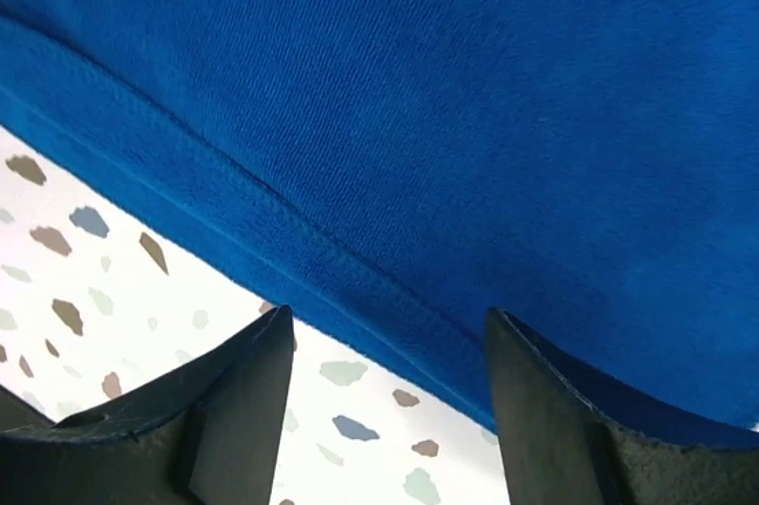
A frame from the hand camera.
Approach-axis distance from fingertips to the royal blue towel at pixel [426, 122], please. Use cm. 4.1 centimetres
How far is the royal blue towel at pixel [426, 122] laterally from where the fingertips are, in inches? 0.4 inches to the right
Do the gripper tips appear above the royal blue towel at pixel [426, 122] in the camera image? no
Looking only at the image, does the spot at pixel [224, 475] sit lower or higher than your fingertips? lower
